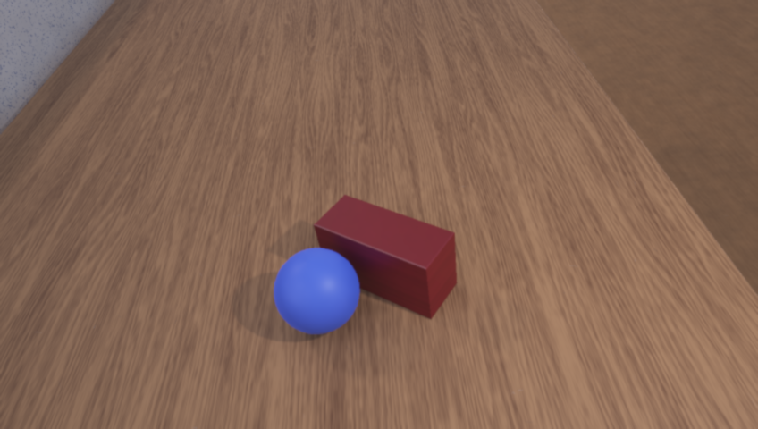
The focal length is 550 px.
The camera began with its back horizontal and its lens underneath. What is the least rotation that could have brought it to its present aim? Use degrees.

~49 deg.

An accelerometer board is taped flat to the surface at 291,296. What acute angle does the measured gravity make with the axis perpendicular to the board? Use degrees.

~51 deg.

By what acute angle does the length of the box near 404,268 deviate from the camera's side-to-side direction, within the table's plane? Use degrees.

~34 deg.

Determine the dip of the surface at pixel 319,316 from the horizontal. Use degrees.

~78 deg.

